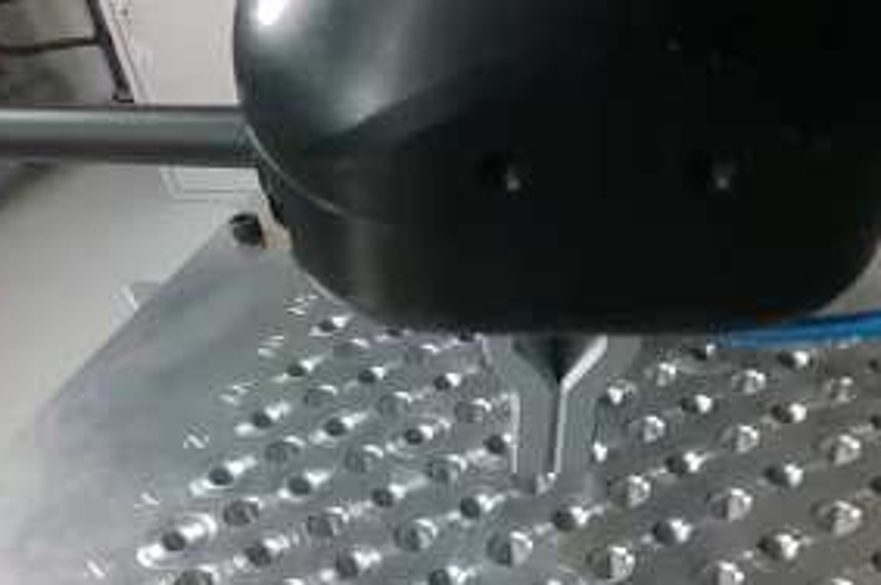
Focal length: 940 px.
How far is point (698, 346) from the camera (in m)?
0.23
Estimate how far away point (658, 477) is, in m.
0.20
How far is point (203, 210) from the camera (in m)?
1.87
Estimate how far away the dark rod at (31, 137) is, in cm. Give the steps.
Physical span ≈ 2.5 cm
Edges: (31, 110), (31, 160)
Span in the image = 160 − 110 = 50 px
Distance = focal length × physical span / span in the image = 940 × 2.5 / 50 = 47.0 cm
